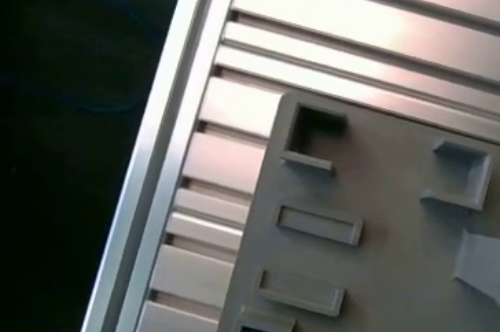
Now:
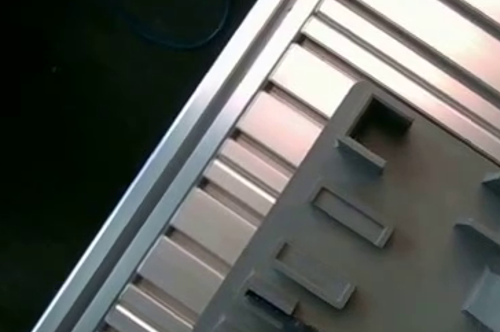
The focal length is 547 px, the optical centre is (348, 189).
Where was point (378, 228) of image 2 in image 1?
[348, 227]
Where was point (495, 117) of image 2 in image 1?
[426, 84]
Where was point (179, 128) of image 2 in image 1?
[129, 192]
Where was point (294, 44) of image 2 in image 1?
[212, 78]
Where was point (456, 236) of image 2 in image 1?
[425, 210]
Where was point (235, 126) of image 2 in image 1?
[182, 174]
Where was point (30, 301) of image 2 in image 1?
out of view
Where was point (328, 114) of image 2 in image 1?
[267, 134]
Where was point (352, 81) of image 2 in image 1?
[279, 95]
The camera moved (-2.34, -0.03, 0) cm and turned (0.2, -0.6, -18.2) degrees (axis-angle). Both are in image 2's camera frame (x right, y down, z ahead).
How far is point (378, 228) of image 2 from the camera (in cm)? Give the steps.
In image 1: (348, 227)
Lens distortion: small
With the camera's turn undone = (348, 227) rotated by (-0.2, 0.6, 18.2) degrees = (341, 228)
Shift in x = 341 - 378 = -37 px
Pixels from centre = 341 - 348 = -7 px
Depth = (focal length × move right - pixels from centre × move ahead) / shift = (547 × (-2.34) - (-7) × 0) / (-37) = (-1279.98 - 0) / (-37) = -1279.98 / (-37) = 34.6 cm
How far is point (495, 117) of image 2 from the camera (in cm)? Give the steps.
In image 1: (426, 84)
Lens distortion: small
With the camera's turn undone = (426, 84) rotated by (-0.2, 0.6, 18.2) degrees = (460, 116)
Shift in x = 460 - 495 = -35 px
Pixels from centre = 460 - 348 = 112 px
Depth = (focal length × move right - pixels from centre × move ahead) / shift = (547 × (-2.34) - 112 × 0) / (-35) = (-1279.98 - 0) / (-35) = -1279.98 / (-35) = 36.6 cm
